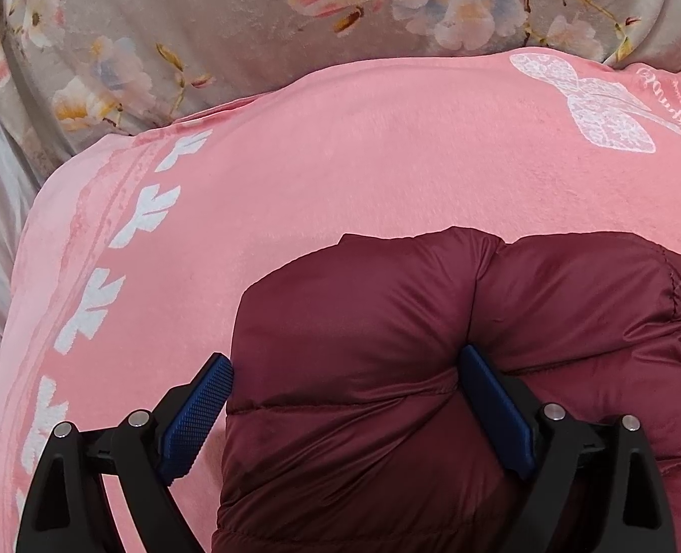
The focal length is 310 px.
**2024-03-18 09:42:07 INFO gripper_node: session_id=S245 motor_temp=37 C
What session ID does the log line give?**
The session ID in the log line is S245.

**Distance between the pink fleece blanket located at (x=344, y=165) and the maroon puffer jacket located at (x=377, y=458) please
[cm]**
25 cm

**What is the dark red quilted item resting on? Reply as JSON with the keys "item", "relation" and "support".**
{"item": "dark red quilted item", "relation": "on", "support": "pink cloth"}

**How far away from the viewer does the pink fleece blanket located at (x=344, y=165) sit (cm)?**
27 cm

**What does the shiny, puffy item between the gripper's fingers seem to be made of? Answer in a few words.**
Padded, quilted synthetic fabric

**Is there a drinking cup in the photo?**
No, there is no drinking cup in view.

**what depth is the surface at (x=228, y=198) at
[cm]**
30 cm

